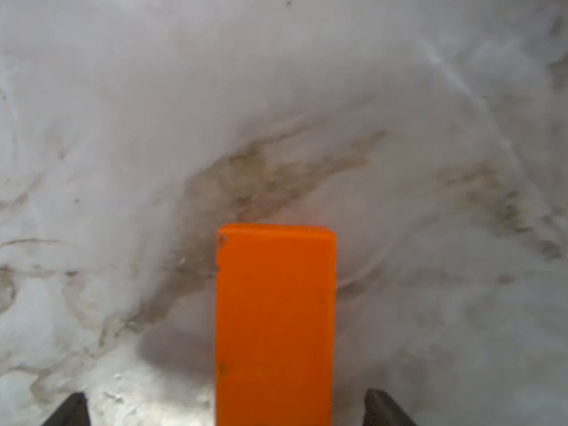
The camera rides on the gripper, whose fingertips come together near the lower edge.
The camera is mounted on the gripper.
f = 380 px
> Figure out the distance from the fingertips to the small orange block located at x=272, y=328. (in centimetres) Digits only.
2.3
